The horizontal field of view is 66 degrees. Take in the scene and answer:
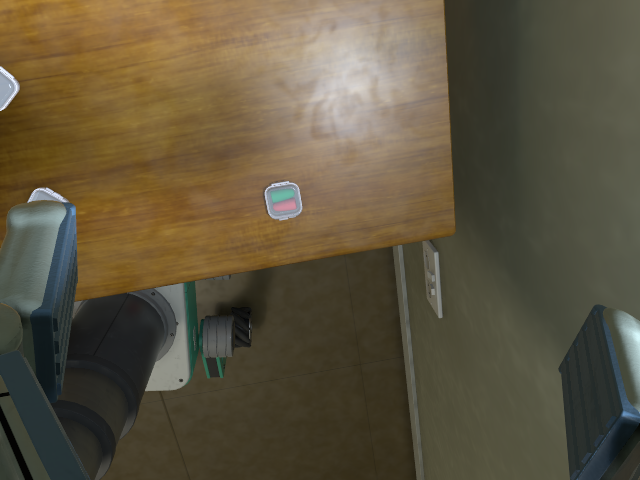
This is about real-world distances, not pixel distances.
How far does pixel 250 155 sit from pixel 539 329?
0.372m

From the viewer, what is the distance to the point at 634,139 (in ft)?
1.152

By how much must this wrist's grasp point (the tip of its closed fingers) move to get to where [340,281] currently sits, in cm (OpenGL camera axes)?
(5.4, -10.3, -126.7)

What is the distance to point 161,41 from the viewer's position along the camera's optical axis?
448 millimetres

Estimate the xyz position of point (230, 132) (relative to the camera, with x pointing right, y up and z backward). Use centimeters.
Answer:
(-8.7, 10.5, -48.3)

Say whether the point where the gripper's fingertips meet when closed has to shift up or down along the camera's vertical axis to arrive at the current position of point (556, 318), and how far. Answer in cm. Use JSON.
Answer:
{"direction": "down", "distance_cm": 6.8}

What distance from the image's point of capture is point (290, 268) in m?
1.366

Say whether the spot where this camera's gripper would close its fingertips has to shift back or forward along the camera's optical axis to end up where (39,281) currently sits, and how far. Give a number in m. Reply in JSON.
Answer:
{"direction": "back", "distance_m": 0.038}

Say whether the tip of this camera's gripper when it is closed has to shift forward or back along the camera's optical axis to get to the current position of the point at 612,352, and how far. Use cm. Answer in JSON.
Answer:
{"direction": "back", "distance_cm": 1.9}

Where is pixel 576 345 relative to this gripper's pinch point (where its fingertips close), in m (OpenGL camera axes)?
(0.063, -0.014, -0.003)

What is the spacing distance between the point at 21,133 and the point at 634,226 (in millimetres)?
531

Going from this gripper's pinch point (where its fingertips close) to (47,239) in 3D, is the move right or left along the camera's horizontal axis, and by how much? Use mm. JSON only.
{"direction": "left", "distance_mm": 59}

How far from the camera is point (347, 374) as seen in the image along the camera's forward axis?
1.512 metres

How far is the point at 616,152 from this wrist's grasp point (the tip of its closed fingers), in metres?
0.339

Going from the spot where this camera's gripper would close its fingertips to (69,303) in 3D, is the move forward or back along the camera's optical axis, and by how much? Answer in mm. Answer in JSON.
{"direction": "back", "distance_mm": 21}

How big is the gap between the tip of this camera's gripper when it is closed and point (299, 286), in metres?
1.269

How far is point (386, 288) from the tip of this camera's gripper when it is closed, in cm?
130.8

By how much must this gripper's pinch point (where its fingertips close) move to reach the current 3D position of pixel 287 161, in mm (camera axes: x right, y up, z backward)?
(-36, 92, -372)

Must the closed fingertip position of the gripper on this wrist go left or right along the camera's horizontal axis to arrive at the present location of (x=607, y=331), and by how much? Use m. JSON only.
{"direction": "right", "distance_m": 0.063}

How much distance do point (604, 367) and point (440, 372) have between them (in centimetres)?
104.8
